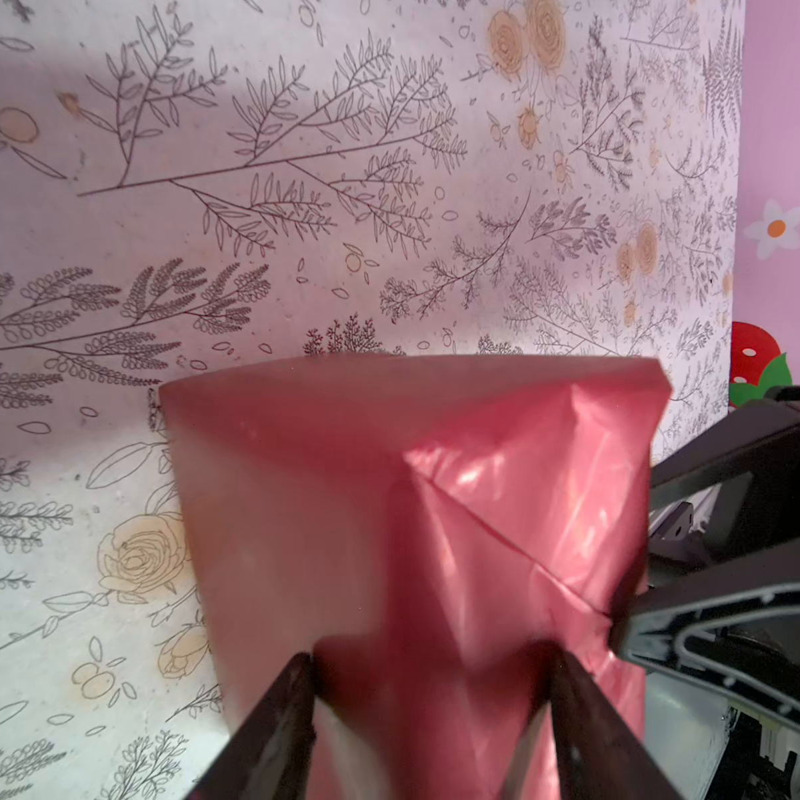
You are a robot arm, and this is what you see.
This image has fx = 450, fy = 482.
How much distance separates the camera from the paper located at (459, 173)? Answer: 230 mm
The gripper should point straight at the paper located at (459, 173). How far must it move in each in-plane direction? Answer: 16 mm right, then 91 mm up
